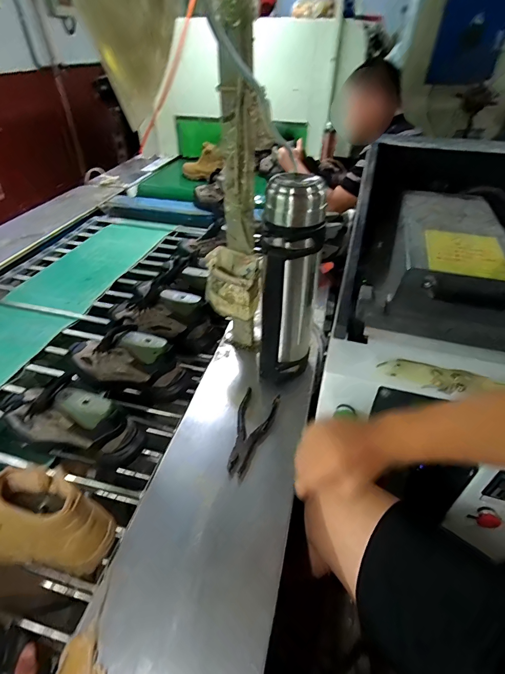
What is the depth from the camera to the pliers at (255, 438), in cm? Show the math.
Edges: (251, 389), (227, 471)
Actual size across the view ≈ 16.1 cm
Apparent size = √((251 − 227)² + (471 − 389)²) = 85 px
Focal length ≈ 360 px
Depth = focal length × actual size ÷ apparent size = 360 × 16.1 ÷ 85 = 68.2 cm
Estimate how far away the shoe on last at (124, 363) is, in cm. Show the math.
Edges: (75, 351), (191, 383)
Actual size across the view ≈ 26.5 cm
Apparent size = √((191 − 75)² + (383 − 351)²) = 120 px
Depth = focal length × actual size ÷ apparent size = 360 × 26.5 ÷ 120 = 79.5 cm
